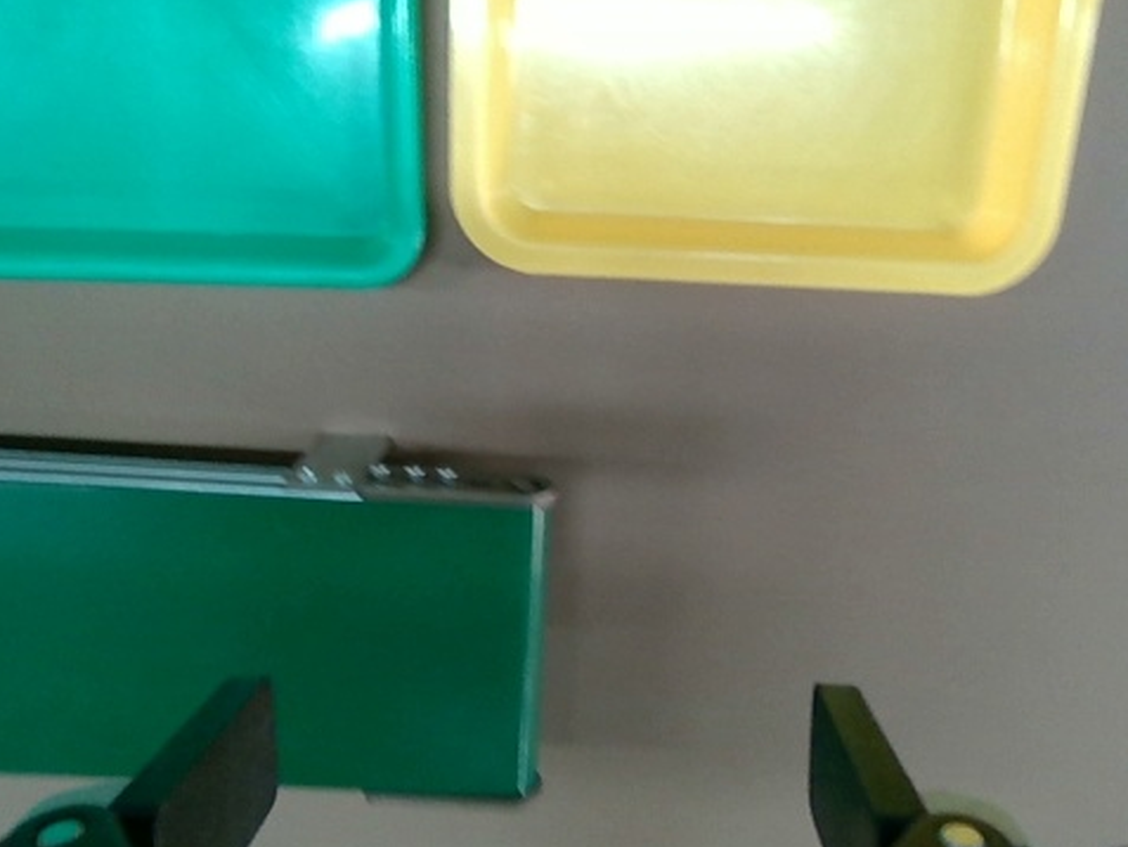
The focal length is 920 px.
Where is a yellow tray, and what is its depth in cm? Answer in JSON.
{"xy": [776, 39], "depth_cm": 40.3}
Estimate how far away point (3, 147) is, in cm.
41.4
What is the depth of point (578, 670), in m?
0.488
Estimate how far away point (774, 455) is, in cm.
45.5
